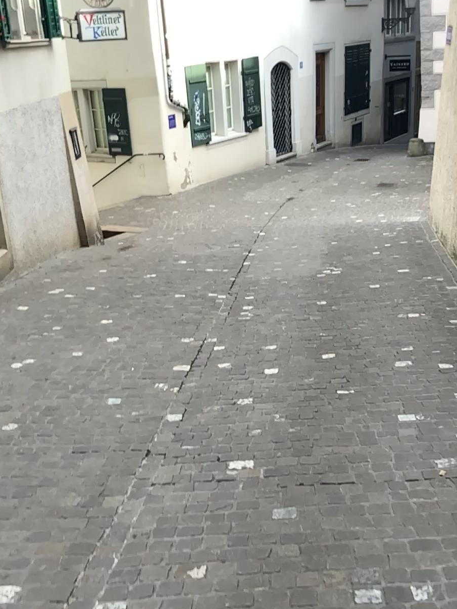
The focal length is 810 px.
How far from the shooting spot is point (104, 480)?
3.80 meters

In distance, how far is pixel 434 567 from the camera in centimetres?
276

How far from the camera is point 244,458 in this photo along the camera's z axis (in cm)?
394

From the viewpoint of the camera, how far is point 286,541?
3.06 meters

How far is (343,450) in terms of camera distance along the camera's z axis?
12.9 feet

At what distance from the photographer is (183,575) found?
2.88 m

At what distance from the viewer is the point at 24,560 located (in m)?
3.10

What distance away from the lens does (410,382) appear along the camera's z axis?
4841 millimetres

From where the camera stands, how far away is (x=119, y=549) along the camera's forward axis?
313 cm
